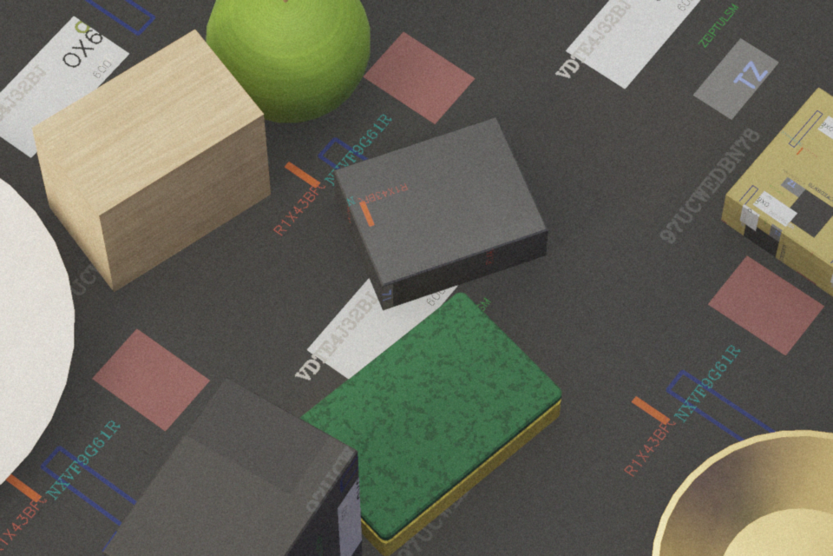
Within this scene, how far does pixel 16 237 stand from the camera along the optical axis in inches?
58.01

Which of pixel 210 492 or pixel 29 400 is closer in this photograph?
pixel 210 492

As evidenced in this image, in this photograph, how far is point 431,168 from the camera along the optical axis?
4.848 ft

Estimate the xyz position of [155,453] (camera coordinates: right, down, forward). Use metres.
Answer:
(-0.125, 0.084, 1.438)

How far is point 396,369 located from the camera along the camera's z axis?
1.430m

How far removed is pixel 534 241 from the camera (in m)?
1.467

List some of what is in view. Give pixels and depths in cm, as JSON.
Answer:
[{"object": "box", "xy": [440, 213], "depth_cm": 146.6}]

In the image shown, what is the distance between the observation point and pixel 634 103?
5.010 ft

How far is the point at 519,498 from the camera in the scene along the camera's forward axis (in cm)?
142.7

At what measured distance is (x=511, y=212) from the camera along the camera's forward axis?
146.6 centimetres

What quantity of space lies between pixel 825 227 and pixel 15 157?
40.7cm

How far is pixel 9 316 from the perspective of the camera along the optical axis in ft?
4.791

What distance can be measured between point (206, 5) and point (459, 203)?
0.188 metres

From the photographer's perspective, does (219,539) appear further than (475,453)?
No

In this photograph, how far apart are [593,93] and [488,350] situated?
17.0cm

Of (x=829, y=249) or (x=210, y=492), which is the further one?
(x=829, y=249)

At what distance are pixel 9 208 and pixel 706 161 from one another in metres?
0.350

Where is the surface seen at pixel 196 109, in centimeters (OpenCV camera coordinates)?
(-10.5, -8.0, 143.3)
